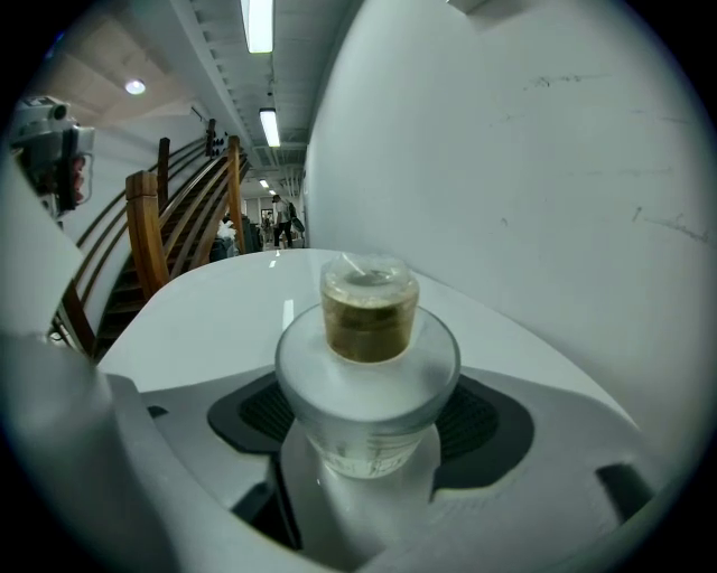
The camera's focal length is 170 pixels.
1. how far away is pixel (283, 158) from the camera in this shot
1. 350.5 cm
2. 201.2 cm
1
2. how far away is pixel (250, 206) from the camera in this shot
1. 385.6 cm
2. 717.7 cm
1
3. Which of pixel (511, 349) or pixel (303, 274) is the shorter distance from the camera?
1. pixel (303, 274)
2. pixel (511, 349)
2
4. Of pixel (429, 131) and pixel (289, 180), which one is farther from the camera?
1. pixel (429, 131)
2. pixel (289, 180)
2
5. What is the distance between the camera and pixel (403, 158)?
1. 35.2 cm
2. 8.9 cm
3. 17.7 cm
4. 4.5 cm
1
